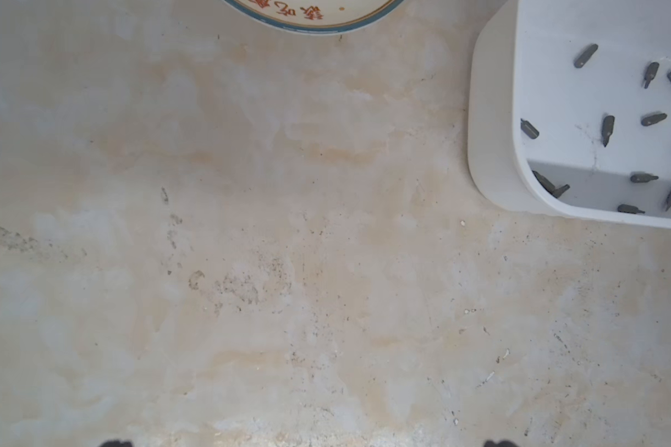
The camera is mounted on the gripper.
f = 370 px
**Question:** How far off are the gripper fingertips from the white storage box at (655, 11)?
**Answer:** around 388 millimeters

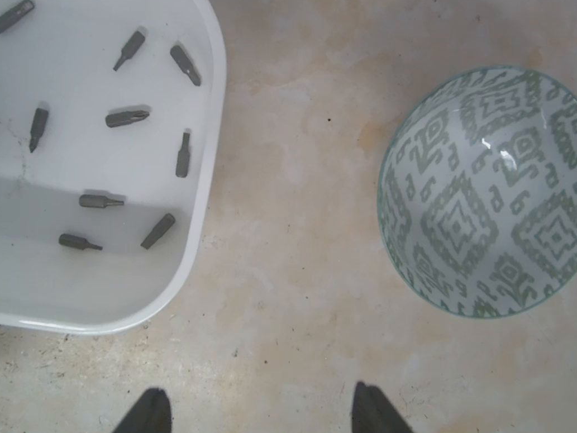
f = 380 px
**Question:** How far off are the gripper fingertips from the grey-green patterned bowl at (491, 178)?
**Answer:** around 202 millimeters

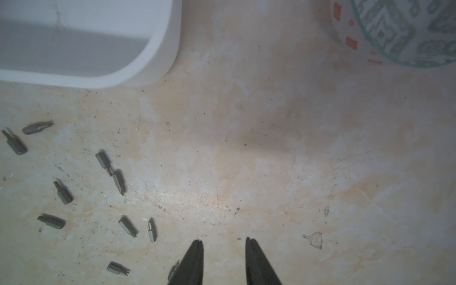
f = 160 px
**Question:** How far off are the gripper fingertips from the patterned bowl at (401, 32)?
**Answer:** around 207 millimeters

